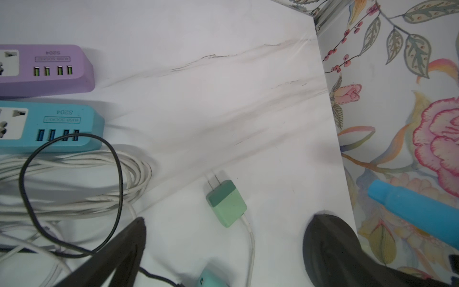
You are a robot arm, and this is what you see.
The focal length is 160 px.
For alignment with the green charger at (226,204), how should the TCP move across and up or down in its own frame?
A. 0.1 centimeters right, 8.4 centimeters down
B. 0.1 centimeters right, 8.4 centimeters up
A
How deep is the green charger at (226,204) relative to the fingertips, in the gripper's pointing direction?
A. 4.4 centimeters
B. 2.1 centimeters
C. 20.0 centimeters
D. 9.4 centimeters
D
